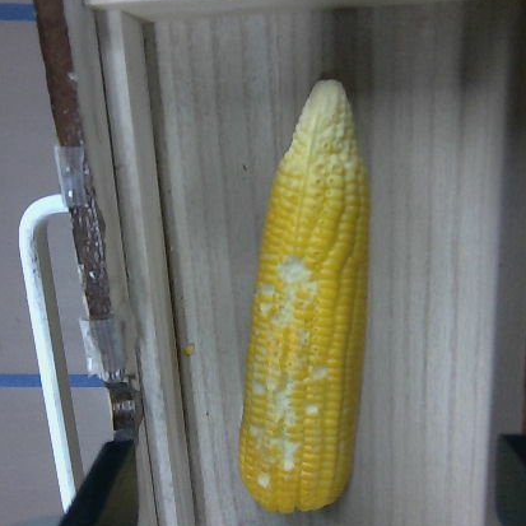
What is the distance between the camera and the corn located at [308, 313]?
I'd say 235 millimetres.
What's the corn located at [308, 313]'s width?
About 46 millimetres across.
